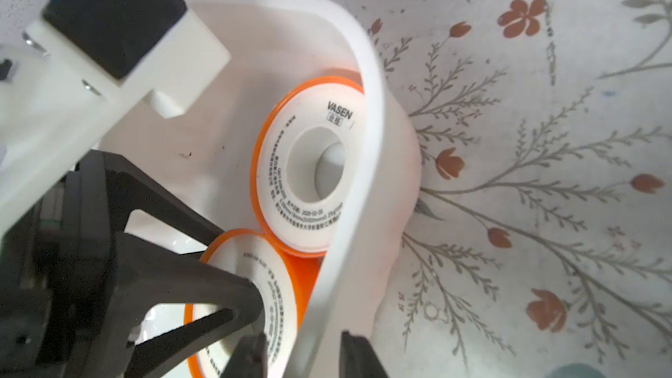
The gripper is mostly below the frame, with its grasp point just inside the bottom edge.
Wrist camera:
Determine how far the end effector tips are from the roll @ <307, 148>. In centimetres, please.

My estimate: 9.3 cm.

